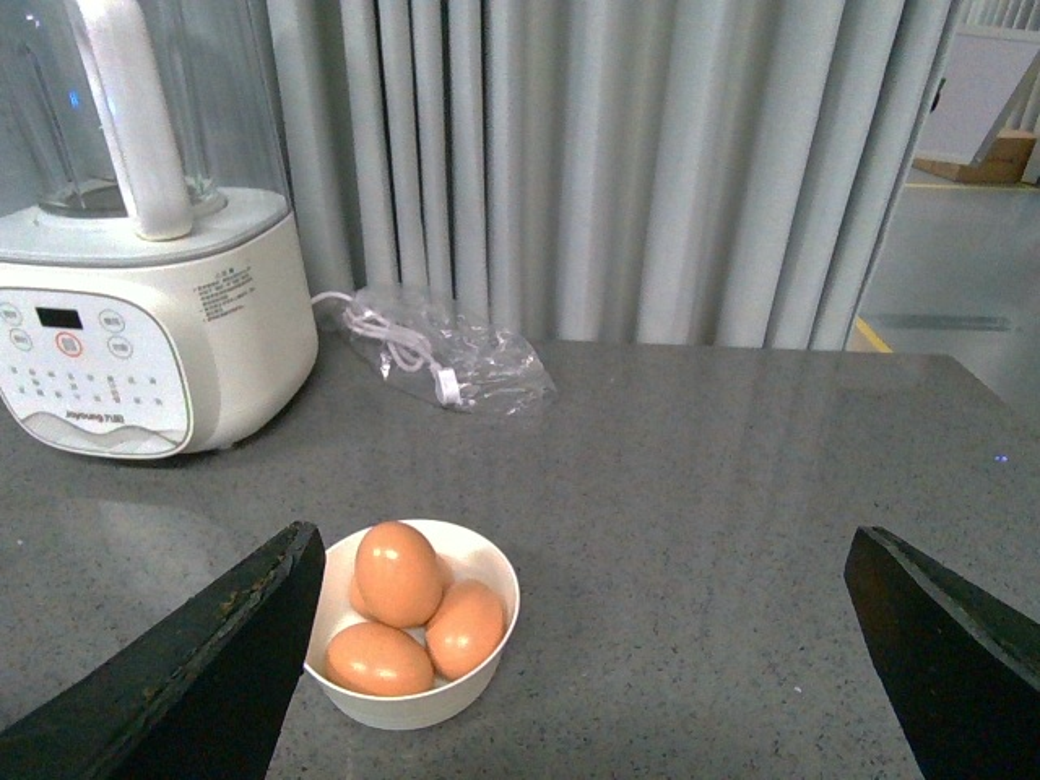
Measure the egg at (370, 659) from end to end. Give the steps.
True size ≈ 5.2 cm
Endpoints: (325, 659), (429, 659)
Size in the image = 429 - 325 = 104 px
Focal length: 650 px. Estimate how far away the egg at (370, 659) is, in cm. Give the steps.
Depth = focal length · true size / size in the image = 650 · 5.2 / 104 = 32.5 cm
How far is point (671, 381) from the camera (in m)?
0.65
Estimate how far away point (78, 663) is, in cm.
35.6
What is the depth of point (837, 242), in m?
0.67
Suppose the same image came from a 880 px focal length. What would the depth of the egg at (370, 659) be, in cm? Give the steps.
Depth = focal length · true size / size in the image = 880 · 5.2 / 104 = 44.0 cm
